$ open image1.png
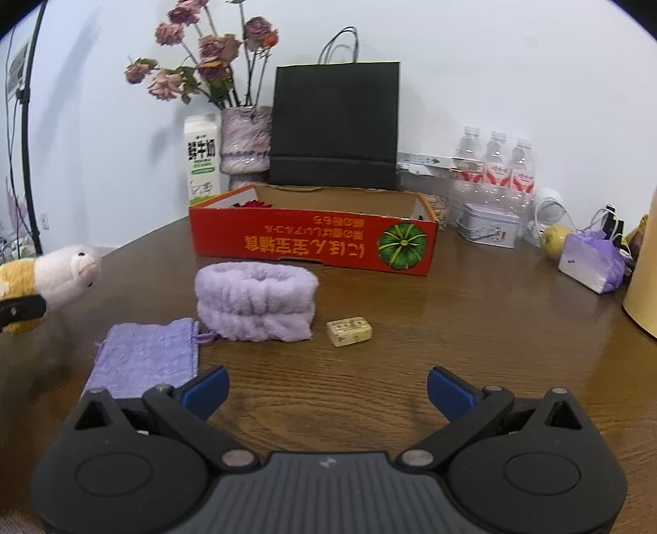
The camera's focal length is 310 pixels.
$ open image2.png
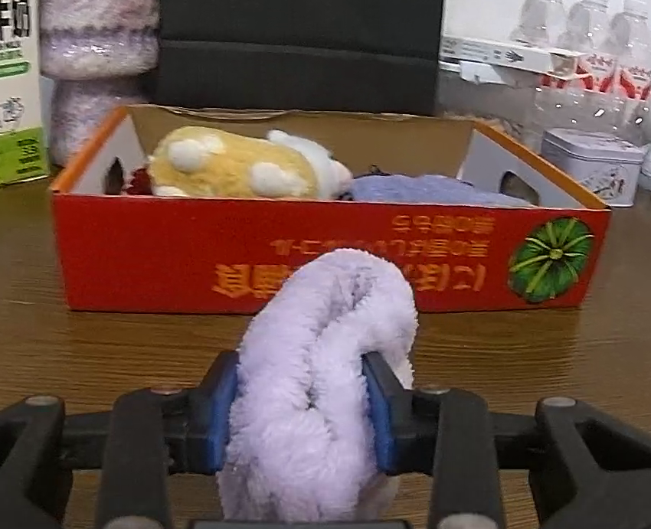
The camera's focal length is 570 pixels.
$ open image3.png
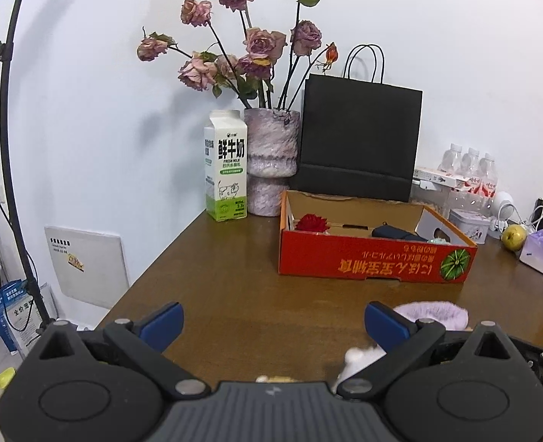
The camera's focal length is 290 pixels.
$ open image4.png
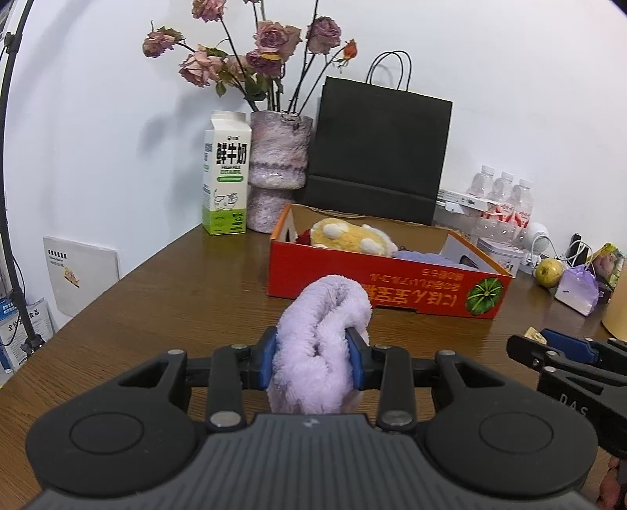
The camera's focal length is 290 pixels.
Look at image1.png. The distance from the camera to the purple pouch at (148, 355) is 205 millimeters.
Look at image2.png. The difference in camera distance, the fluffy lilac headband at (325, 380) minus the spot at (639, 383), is -153 millimeters.
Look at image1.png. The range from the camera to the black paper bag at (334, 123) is 507 millimeters.
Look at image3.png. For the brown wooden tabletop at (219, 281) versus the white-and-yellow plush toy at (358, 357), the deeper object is the brown wooden tabletop.
